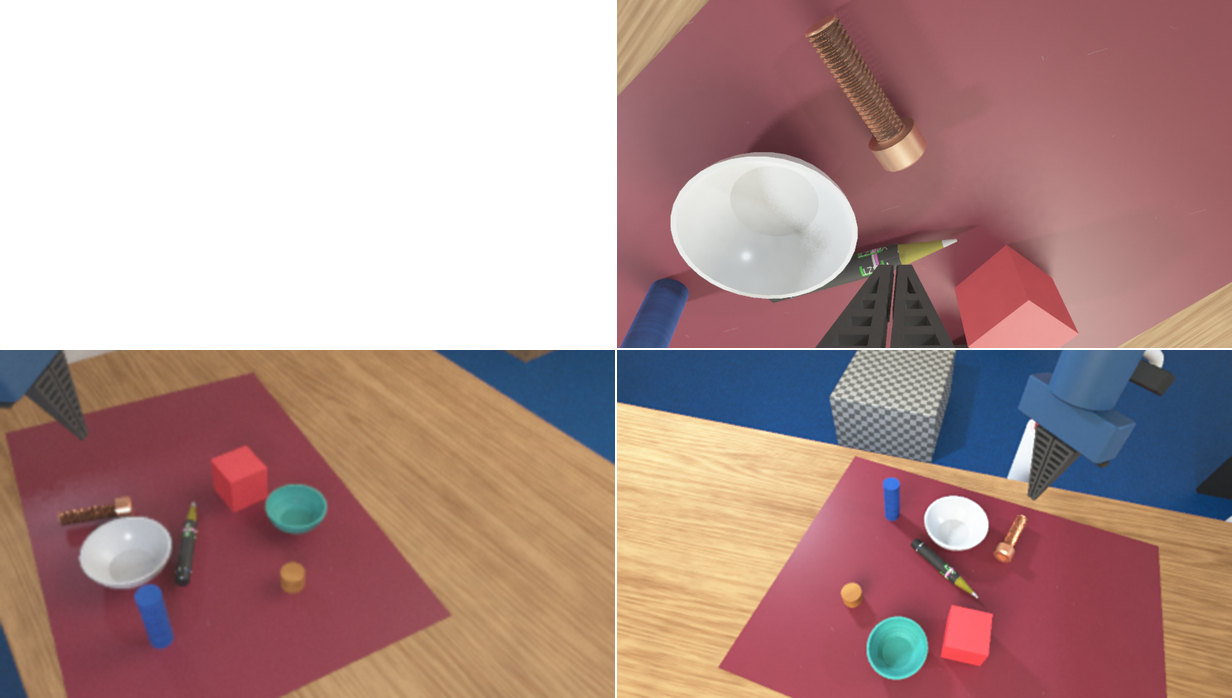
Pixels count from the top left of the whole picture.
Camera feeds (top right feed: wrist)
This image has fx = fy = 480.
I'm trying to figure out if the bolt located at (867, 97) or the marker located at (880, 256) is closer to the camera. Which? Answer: Should be the bolt.
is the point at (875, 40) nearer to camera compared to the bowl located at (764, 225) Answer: Yes.
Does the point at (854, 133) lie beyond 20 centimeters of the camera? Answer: Yes.
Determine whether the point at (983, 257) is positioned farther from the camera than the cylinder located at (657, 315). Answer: Yes.
